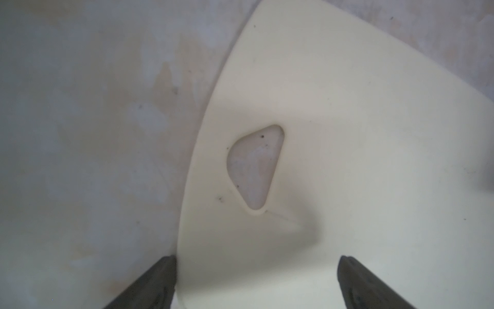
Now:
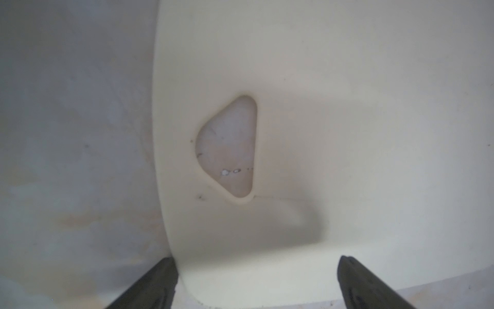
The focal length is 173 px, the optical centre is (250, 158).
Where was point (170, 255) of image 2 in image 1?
moved
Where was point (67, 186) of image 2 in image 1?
[122, 259]
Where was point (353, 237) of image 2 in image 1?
hidden
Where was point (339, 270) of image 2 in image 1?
on the gripper
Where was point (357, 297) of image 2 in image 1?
on the gripper
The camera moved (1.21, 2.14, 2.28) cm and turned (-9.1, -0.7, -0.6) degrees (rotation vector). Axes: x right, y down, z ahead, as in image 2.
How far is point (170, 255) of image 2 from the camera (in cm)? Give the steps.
Same point in image 1: it moved, so can't triangulate
Depth by eye: about 8.5 cm
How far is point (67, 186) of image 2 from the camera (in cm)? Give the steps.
Same point in image 1: (122, 259)
Lens distortion: small, but non-square pixels can throw off triangulation
Depth by eye: about 7.1 cm
